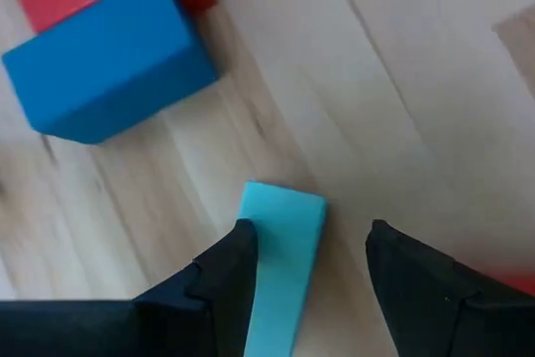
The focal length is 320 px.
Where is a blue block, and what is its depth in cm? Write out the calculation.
Pixel: (110, 64)
Edges: (24, 111), (192, 22)
Span in the image = √((192 − 24)² + (111 − 22)²) = 190 px
Real span ≈ 6.0 cm
Distance from the camera = focal length × real span ÷ span in the image = 320 × 6.0 ÷ 190 = 10.1 cm
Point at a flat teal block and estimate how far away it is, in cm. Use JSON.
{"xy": [280, 247], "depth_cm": 10.7}
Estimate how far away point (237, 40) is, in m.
0.127
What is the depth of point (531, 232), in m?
0.115
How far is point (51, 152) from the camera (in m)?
0.130
